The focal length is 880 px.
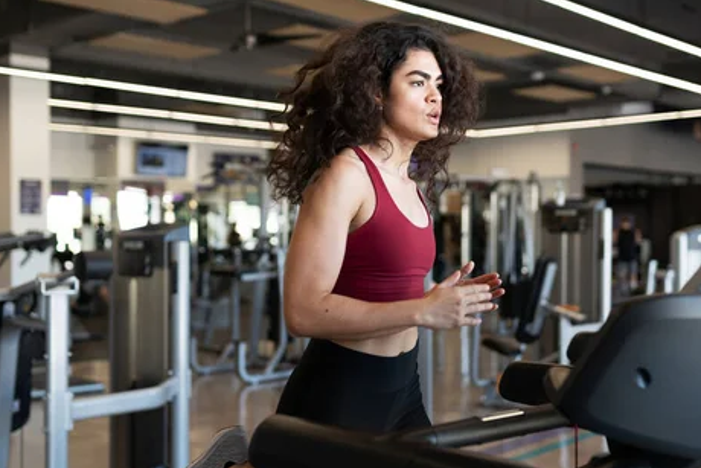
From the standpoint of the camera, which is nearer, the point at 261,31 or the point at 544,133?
the point at 261,31

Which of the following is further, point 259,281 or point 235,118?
point 235,118

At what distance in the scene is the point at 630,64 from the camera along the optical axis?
24.7 feet

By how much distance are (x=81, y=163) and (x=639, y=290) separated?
8.84 metres

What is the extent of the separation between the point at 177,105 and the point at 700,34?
742 cm

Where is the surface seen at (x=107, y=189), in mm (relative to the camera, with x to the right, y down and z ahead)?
(-3936, -716, 14488)

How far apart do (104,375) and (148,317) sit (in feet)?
11.4

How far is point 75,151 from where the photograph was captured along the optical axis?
1418cm

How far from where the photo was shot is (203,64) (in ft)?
37.0

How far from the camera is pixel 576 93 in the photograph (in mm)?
12073

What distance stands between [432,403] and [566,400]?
182 inches

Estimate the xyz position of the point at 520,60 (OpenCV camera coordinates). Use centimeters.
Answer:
(196, -200, 1006)

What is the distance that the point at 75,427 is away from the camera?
515 cm

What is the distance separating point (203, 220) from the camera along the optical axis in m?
12.4

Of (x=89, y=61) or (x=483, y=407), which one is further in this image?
(x=89, y=61)

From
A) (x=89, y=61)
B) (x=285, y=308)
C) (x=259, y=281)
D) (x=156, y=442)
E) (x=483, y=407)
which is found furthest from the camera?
(x=89, y=61)

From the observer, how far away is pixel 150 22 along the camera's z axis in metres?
7.99

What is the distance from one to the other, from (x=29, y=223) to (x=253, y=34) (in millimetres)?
3076

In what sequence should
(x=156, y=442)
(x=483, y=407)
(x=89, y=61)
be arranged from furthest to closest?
(x=89, y=61), (x=483, y=407), (x=156, y=442)

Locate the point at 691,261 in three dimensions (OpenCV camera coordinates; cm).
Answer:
(167, 13, 424)

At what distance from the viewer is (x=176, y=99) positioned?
13070 millimetres

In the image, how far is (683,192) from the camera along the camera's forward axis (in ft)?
63.4

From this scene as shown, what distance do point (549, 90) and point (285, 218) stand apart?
203 inches
